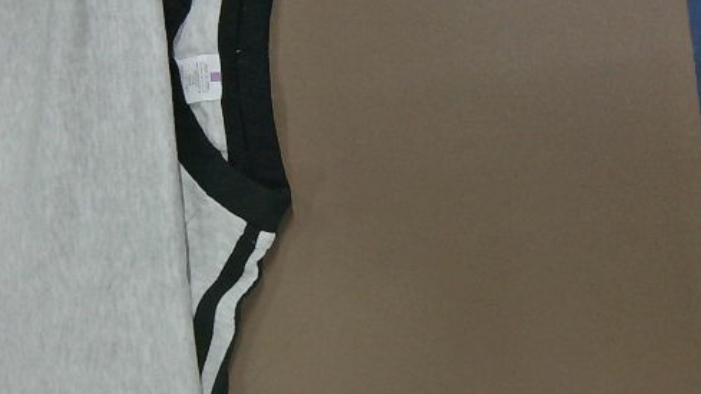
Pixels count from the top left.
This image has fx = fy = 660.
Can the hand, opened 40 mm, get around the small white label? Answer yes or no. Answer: yes
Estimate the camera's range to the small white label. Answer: 360 mm
